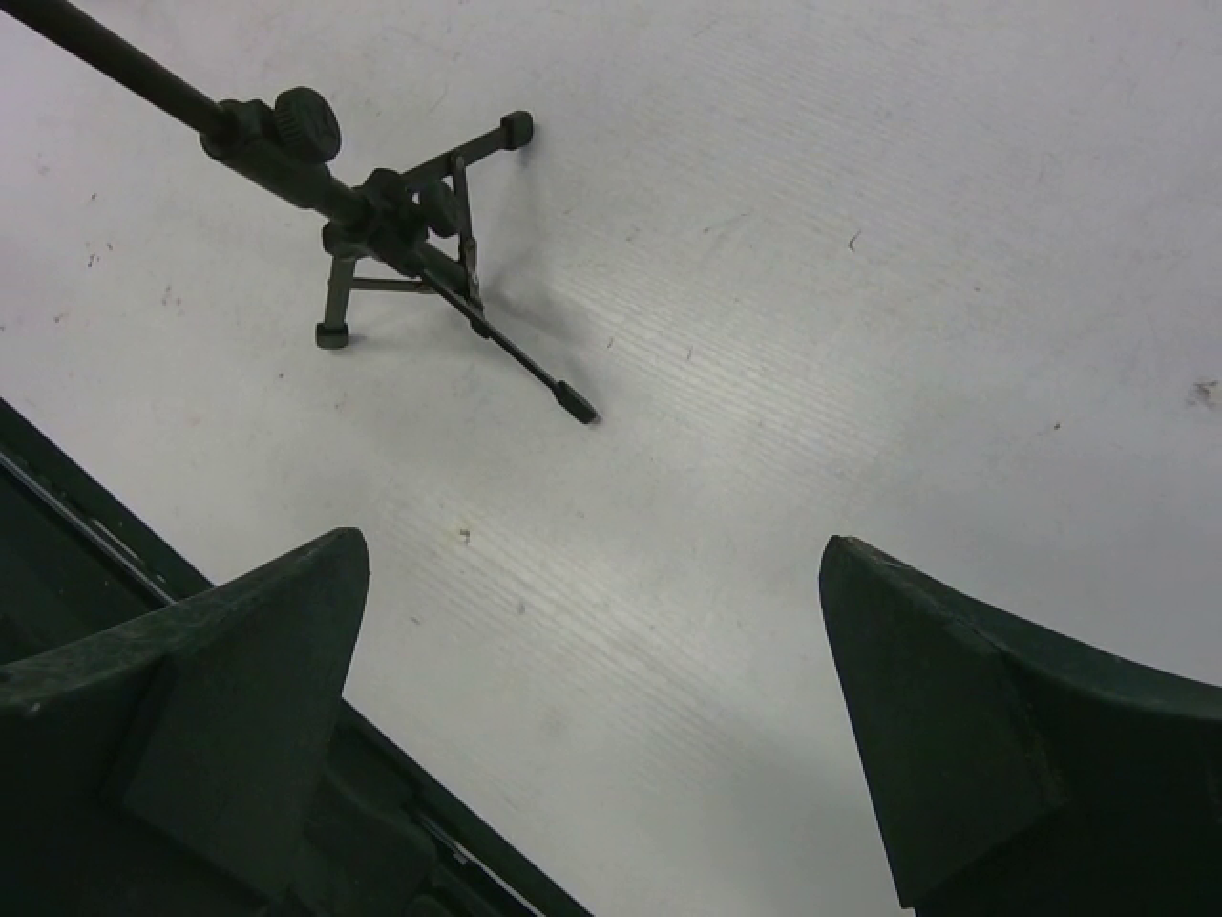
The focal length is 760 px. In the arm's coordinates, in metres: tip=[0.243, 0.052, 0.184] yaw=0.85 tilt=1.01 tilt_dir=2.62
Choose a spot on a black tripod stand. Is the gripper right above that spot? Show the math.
Black tripod stand: at (384, 218)
Spot straight below the gripper: (729, 546)
Error right in the picture: about -0.113 m
Error up in the picture: about 0.121 m
Picture right, in the arm's axes = (cos(yaw), sin(yaw)) = (cos(0.85), sin(0.85)) = (0.660, 0.751)
Picture up, in the arm's axes = (-sin(yaw), cos(yaw)) = (-0.751, 0.660)
Move = error right * picture right + error up * picture up = -0.113 * (0.660, 0.751) + 0.121 * (-0.751, 0.660) = (-0.165, -0.005) m
Goal = tip + move = (0.243, 0.052) + (-0.165, -0.005) = (0.078, 0.047) m
Distance to move = sqrt((-0.165)^2 + (-0.005)^2) = 0.165 m
Lined up (within 0.02 m)? 0.165 >= 0.02, so no
